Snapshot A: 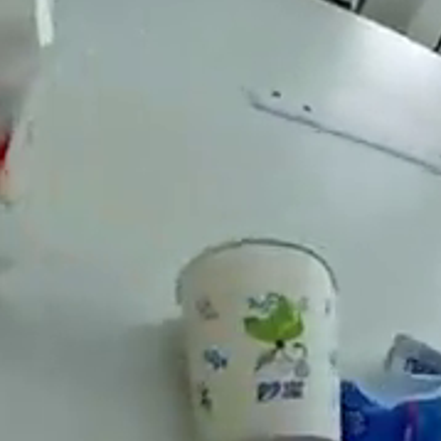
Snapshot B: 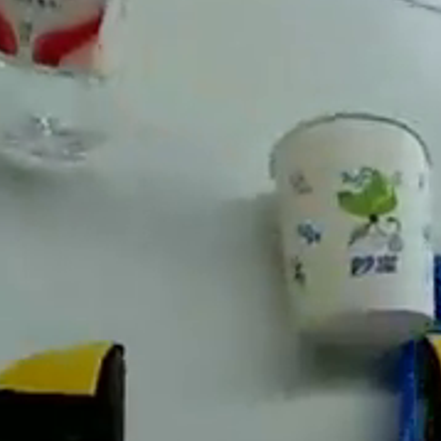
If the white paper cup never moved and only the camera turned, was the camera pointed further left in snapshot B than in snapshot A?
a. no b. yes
b. yes
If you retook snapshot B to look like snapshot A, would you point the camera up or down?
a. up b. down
a. up
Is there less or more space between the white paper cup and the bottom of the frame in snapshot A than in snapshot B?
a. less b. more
a. less
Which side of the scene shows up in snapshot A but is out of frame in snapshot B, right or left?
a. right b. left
a. right
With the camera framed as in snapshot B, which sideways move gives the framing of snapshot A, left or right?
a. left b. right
b. right
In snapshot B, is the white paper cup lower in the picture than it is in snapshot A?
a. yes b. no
b. no
